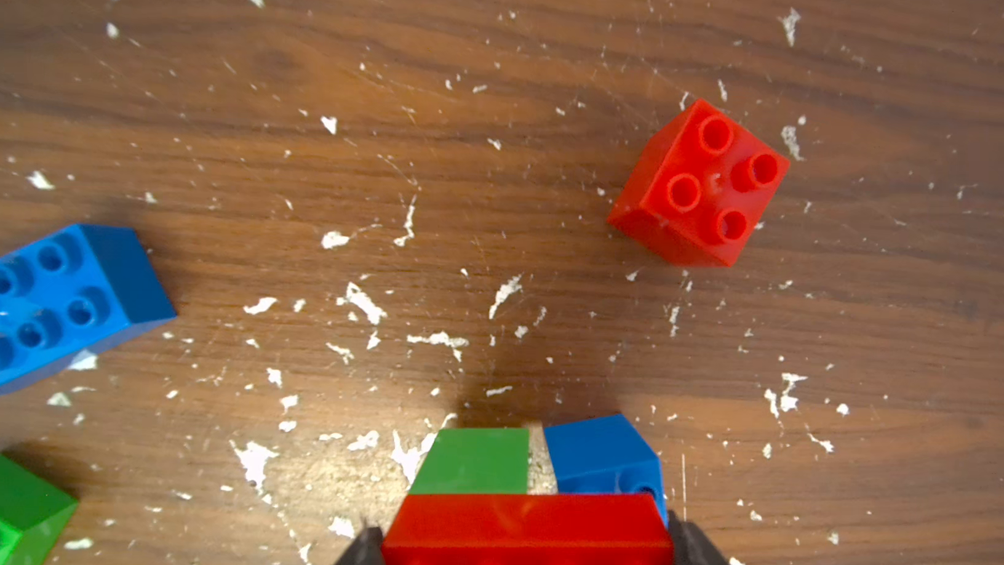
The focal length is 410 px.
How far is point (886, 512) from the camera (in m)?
0.169
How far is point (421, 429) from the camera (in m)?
0.154
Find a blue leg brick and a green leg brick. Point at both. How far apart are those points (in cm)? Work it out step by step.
Blue leg brick: at (601, 456), depth ≈ 12.9 cm
Green leg brick: at (478, 461), depth ≈ 12.4 cm
Gap in the image plane ≈ 3.8 cm
Depth gap = 12.9 - 12.4 = 0.5 cm
Straight-line distance = sqrt(gap in the image plane^2 + depth gap^2) = sqrt(3.8^2 + 0.5^2) = 3.8 cm
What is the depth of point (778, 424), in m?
0.162
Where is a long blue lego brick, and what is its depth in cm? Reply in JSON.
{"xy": [67, 296], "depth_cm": 12.5}
